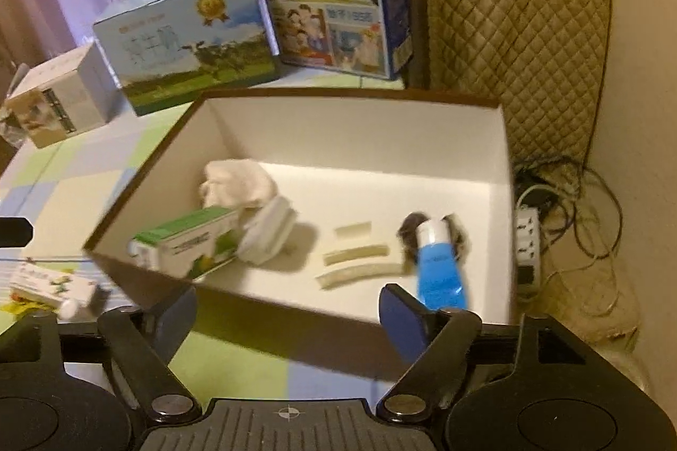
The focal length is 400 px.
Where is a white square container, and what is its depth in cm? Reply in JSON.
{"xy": [271, 228], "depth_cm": 37.5}
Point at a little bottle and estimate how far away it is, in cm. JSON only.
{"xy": [79, 306], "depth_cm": 37.4}
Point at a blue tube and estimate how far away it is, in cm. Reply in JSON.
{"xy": [437, 271], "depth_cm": 32.1}
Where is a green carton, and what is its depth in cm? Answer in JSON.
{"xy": [189, 244], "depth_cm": 35.3}
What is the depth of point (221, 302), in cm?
27.7
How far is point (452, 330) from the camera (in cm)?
8.1
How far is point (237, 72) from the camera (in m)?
0.655
